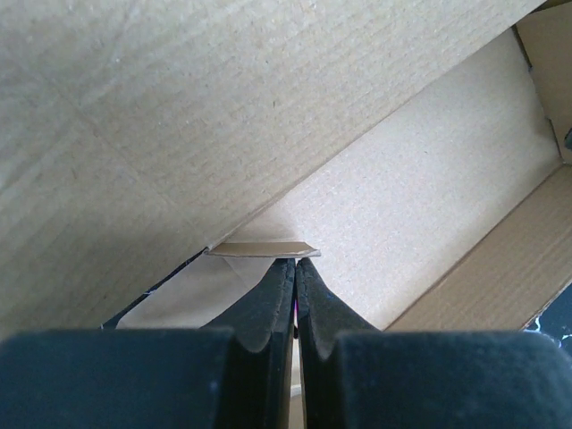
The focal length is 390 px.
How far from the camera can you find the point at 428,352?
32mm

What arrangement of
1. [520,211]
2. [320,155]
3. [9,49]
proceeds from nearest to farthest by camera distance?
[9,49] → [320,155] → [520,211]

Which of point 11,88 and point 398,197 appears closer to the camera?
point 11,88

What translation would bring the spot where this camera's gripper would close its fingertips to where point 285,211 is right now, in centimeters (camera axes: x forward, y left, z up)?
(2.6, 0.3, 2.1)

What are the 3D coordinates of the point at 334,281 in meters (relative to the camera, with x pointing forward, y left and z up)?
(0.190, -0.024, -0.033)

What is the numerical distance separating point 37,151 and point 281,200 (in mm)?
105

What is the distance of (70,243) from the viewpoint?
0.089 meters

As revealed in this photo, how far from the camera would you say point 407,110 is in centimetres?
18.0

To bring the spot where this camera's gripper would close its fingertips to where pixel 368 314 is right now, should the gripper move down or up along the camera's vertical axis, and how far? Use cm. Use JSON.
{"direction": "down", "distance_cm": 3.3}

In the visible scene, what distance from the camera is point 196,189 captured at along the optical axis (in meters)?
0.095

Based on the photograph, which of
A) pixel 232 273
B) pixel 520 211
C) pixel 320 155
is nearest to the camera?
pixel 320 155

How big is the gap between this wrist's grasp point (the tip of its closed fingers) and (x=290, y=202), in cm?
3.6

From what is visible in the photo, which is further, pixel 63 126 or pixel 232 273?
pixel 232 273

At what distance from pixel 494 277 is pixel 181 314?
151 mm

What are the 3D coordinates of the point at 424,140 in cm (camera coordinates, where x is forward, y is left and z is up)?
(18.6, -6.8, 3.6)

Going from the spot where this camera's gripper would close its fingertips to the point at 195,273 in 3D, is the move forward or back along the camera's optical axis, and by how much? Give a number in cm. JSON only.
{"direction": "forward", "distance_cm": 2.0}

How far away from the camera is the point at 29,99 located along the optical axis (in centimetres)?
7.9

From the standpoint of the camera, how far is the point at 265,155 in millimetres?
99

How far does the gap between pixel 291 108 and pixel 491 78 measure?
0.142 metres

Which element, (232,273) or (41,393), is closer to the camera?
(41,393)

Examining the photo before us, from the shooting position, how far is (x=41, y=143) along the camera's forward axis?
0.082m

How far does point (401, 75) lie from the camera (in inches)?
4.16

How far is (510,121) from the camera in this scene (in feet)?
0.650

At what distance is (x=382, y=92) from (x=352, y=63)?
0.012m

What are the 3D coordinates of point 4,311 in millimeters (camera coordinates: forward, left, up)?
(89, 64, -22)

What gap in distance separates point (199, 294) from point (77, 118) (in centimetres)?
10.6

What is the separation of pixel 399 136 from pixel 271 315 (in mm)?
125
